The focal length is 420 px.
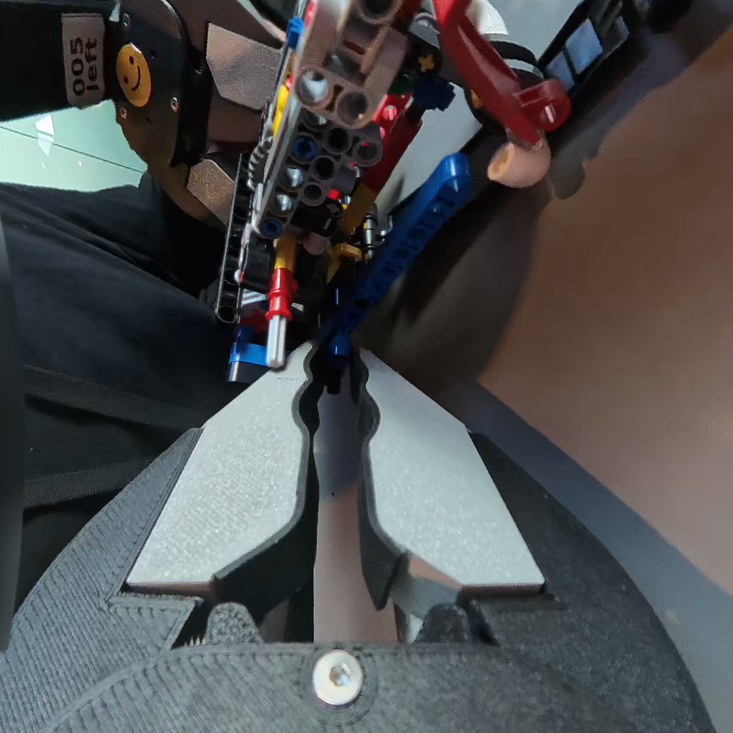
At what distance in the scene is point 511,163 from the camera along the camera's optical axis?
0.338 ft

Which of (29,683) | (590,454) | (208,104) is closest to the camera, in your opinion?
(29,683)

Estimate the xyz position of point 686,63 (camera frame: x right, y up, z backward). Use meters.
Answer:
(0.063, 0.060, -0.092)

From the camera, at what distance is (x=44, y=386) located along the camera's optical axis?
0.761ft

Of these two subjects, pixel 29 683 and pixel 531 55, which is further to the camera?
pixel 531 55

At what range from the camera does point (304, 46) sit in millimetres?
72

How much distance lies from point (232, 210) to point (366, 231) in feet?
0.16

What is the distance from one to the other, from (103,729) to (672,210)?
12.2 cm

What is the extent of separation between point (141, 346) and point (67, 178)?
2675 millimetres

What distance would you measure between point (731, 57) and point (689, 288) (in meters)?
0.04

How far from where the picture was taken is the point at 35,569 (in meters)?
0.20

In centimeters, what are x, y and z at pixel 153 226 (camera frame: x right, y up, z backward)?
(-18.7, 12.1, -35.7)

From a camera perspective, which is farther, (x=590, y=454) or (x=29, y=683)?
(x=590, y=454)

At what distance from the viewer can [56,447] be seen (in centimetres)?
22.4

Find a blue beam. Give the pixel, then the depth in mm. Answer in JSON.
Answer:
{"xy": [405, 243], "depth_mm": 112}

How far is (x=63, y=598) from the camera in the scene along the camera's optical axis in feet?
0.18

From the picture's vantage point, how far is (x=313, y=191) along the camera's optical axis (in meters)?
0.11

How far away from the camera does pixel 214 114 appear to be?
0.688 ft

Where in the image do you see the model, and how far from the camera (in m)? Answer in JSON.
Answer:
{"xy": [324, 109], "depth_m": 0.081}

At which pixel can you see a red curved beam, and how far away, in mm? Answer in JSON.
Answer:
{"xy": [480, 54], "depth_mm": 87}
